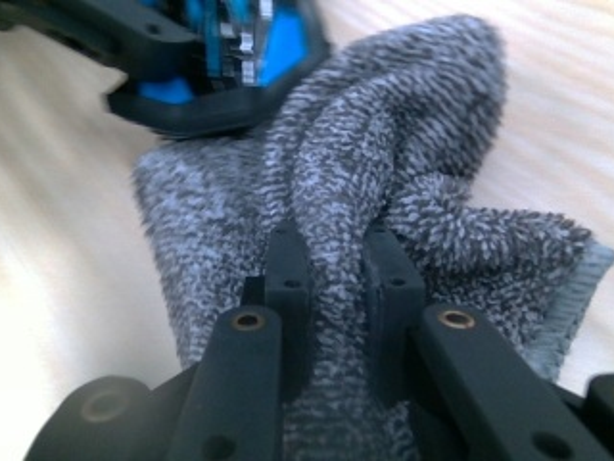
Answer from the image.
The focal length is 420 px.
farther from camera: pixel 378,304 than pixel 478,148? (yes/no) Answer: no
How long would a straight line from the grey fluffy cloth at 346,162 to the car at 238,47 be? Reply in plain English. Answer: 0.060 m
Pixel 12,254 and the car at 238,47: which one is nearer to the camera? Reply in plain English. Answer: The car at 238,47 is nearer the lens.
Estimate the distance from the camera to the grey fluffy cloth at 346,162. Reply in plain English. Answer: Somewhere near 0.089 m.
I'm wondering how far pixel 179,394 is from pixel 378,304. Reply in plain English. Answer: It comes to 0.035 m.
